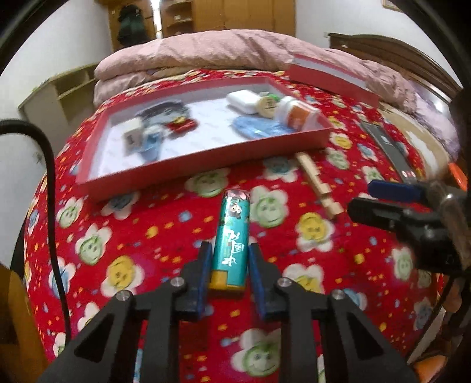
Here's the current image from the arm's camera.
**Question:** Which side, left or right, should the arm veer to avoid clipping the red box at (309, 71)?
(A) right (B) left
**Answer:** (B)

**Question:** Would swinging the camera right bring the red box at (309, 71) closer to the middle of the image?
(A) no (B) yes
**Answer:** (B)

